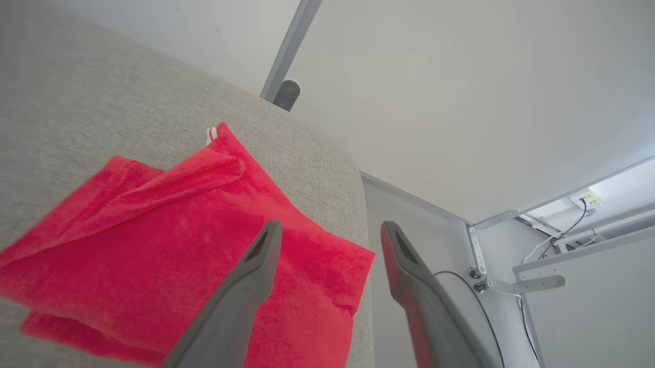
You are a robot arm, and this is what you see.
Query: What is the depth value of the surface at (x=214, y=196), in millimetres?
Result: 202 millimetres.
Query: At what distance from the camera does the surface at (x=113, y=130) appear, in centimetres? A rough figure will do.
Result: 21 centimetres.
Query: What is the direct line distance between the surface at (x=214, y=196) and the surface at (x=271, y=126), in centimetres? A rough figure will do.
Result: 14 centimetres.
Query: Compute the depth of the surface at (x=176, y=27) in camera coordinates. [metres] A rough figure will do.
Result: 0.40 metres.
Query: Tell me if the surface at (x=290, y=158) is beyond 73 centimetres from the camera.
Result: Nope.
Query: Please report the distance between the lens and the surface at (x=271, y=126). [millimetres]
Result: 319 millimetres.
